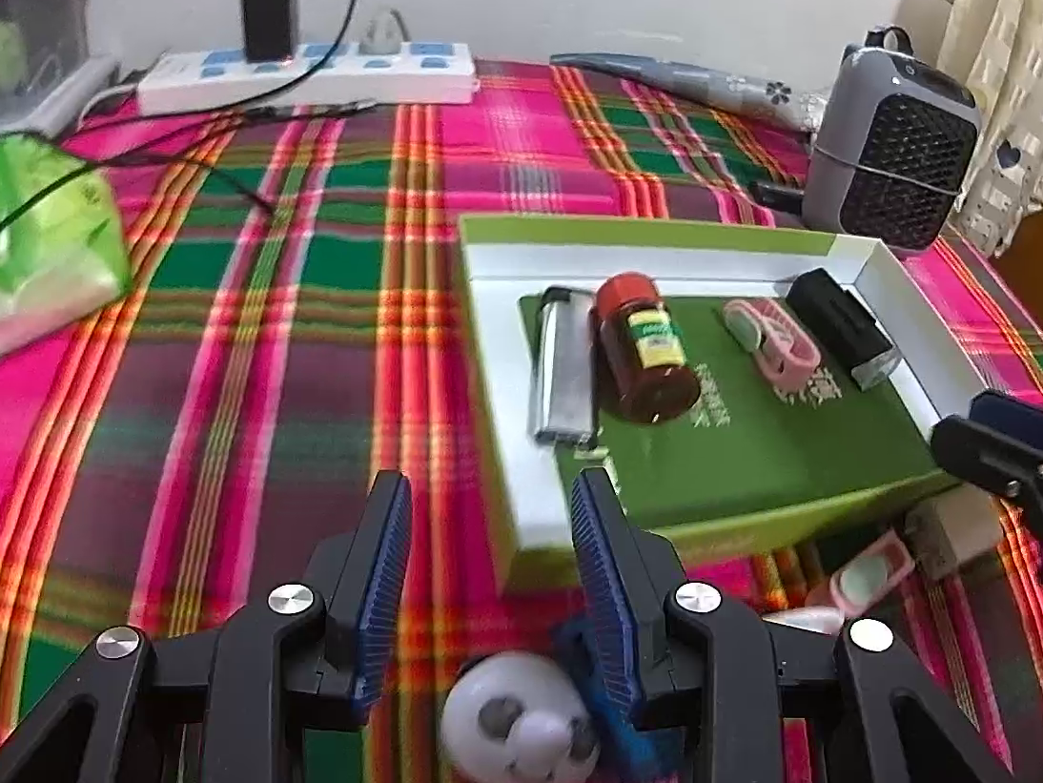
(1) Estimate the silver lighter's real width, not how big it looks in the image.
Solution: 2.3 centimetres
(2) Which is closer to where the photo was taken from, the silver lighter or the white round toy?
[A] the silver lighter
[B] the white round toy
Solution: B
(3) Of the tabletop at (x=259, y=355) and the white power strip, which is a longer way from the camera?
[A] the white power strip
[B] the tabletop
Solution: A
